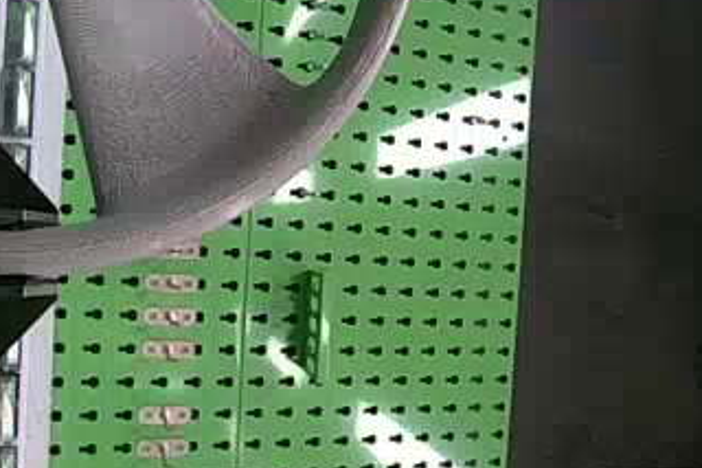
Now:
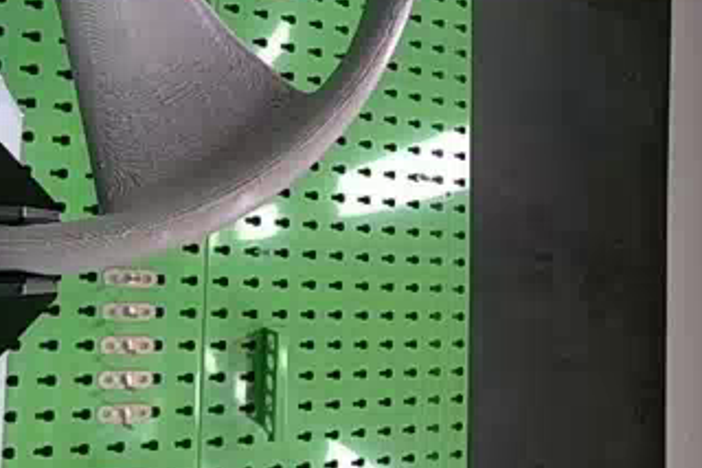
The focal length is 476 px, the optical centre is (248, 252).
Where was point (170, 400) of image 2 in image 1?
[212, 339]
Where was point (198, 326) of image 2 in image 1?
[242, 266]
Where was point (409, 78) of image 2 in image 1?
[468, 11]
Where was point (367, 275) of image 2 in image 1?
[415, 221]
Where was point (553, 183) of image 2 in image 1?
[620, 131]
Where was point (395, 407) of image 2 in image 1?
[439, 357]
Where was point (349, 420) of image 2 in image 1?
[391, 367]
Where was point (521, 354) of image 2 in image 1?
[572, 311]
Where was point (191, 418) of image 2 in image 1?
[233, 357]
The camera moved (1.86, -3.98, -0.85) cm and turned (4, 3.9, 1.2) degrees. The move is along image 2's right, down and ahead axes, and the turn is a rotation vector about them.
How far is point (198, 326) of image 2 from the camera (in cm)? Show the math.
Same point in image 1: (242, 266)
Lens distortion: small
With the camera's turn undone = (242, 266) rotated by (-4, -3.9, -1.2) degrees = (210, 300)
Parallax in y = 300 - 326 = -26 px
Pixels from centre = 300 - 252 = 48 px
Depth = (focal length * move down - pixels from centre * move ahead) / parallax = (476 * (-3.98) - 48 * (-0.85)) / (-26) = (-1894.48 - (-40.8)) / (-26) = -1853.68 / (-26) = 71.3 cm
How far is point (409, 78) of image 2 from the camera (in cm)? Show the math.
Same point in image 1: (468, 11)
Lens distortion: small
With the camera's turn undone = (468, 11) rotated by (-4, -3.9, -1.2) degrees = (419, 53)
Parallax in y = 53 - 78 = -25 px
Pixels from centre = 53 - 252 = -199 px
Depth = (focal length * move down - pixels from centre * move ahead) / parallax = (476 * (-3.98) - (-199) * (-0.85)) / (-25) = (-1894.48 - 169.15) / (-25) = -2063.63 / (-25) = 82.5 cm
